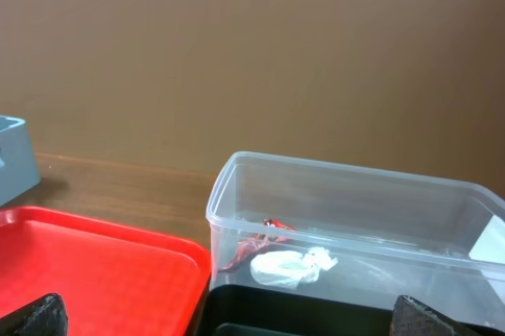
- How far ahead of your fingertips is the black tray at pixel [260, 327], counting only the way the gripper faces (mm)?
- Roughly 162 millimeters ahead of the tips.
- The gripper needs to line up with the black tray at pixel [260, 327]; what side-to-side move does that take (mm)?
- Best guess: 29 millimeters right.
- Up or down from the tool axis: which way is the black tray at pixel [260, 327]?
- Move down.
